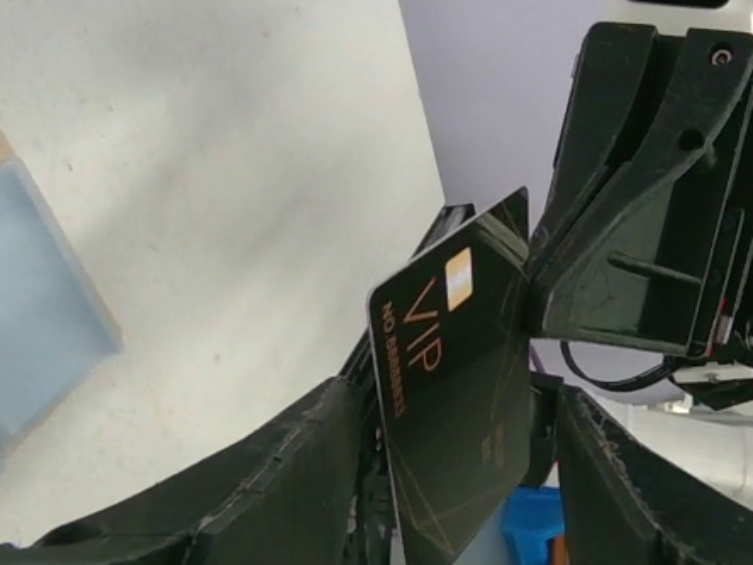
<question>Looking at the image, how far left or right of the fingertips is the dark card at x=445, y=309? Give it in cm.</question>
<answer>left by 0.2 cm</answer>
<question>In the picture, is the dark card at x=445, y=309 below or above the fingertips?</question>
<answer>above</answer>
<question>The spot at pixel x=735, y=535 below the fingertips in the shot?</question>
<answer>yes</answer>
